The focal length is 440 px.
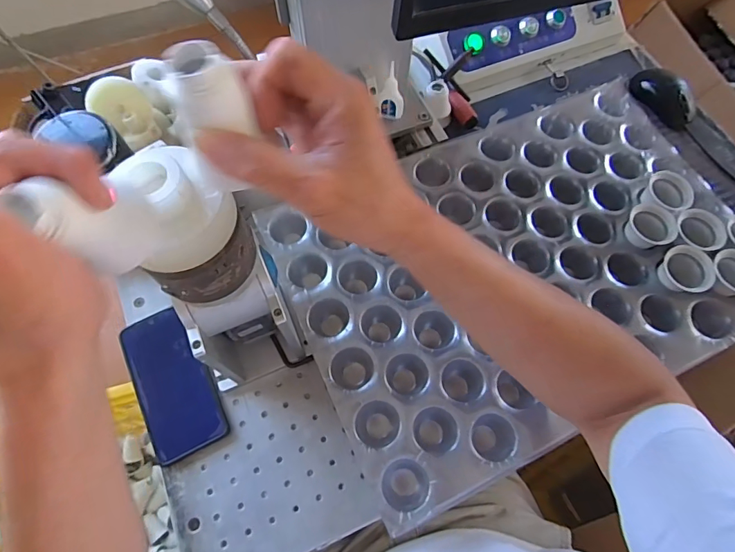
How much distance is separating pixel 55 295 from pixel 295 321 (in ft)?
0.995

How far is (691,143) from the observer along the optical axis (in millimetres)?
645

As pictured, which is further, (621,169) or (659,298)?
(621,169)

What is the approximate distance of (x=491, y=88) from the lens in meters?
0.689

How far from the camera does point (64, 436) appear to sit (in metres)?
0.202

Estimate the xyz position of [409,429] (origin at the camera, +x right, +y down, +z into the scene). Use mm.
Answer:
(42, 151, 435)

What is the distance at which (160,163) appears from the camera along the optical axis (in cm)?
26.1

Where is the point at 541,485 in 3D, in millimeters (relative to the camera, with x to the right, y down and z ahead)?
(351, 421, 886)

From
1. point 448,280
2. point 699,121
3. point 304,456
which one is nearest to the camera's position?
point 448,280

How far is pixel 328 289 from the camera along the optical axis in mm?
487

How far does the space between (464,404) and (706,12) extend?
179.4 cm

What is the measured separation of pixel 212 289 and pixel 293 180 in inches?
5.75

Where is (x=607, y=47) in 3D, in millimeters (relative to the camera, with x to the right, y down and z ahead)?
(400, -380, 720)

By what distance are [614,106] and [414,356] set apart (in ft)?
1.555

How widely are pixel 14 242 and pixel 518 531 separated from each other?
0.600 metres

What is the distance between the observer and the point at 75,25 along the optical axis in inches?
72.05

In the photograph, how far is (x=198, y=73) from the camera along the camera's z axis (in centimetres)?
19.3

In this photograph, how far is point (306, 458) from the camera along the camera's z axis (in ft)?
1.537

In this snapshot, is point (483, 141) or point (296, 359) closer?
point (296, 359)

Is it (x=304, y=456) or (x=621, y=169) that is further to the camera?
(x=621, y=169)

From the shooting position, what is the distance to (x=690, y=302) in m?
0.498

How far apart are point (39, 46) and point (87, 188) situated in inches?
88.52

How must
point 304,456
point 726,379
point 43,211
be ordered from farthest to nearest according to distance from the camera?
point 726,379 → point 304,456 → point 43,211
